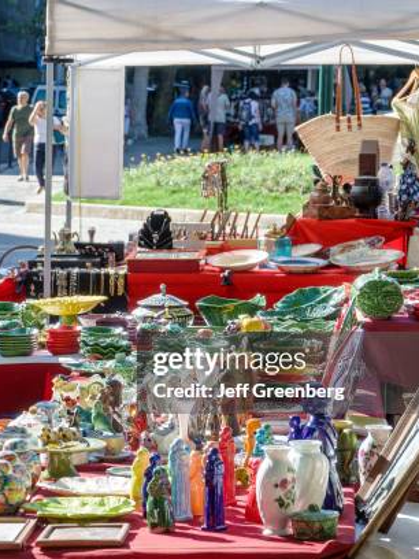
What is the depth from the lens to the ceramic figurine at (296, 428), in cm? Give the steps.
Edges: (295, 415), (295, 440)
True span across the line of sight ≈ 6.9 cm
Span in the image = 440 - 415 = 25 px
Focal length ≈ 1470 px
Distance from the camera = focal length · true span / span in the image = 1470 · 6.9 / 25 = 405.7 cm
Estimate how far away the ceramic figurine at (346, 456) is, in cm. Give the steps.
Edges: (345, 420), (350, 484)
True span across the line of sight ≈ 19.0 cm
Span in the image = √((350 - 345)² + (484 - 420)²) = 64 px
Distance from the camera = focal length · true span / span in the image = 1470 · 19.0 / 64 = 436.4 cm
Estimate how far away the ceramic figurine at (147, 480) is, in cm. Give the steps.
Edges: (159, 454), (142, 514)
True span across the line of sight ≈ 16.4 cm
Span in the image = √((159 - 142)² + (514 - 454)²) = 62 px
Distance from the camera = focal length · true span / span in the image = 1470 · 16.4 / 62 = 388.8 cm
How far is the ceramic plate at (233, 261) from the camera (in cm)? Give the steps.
Edges: (206, 261), (267, 258)
True span across the line of sight ≈ 36.9 cm
Span in the image = √((267 - 206)² + (261 - 258)²) = 61 px
Distance from the camera = focal length · true span / span in the image = 1470 · 36.9 / 61 = 889.2 cm
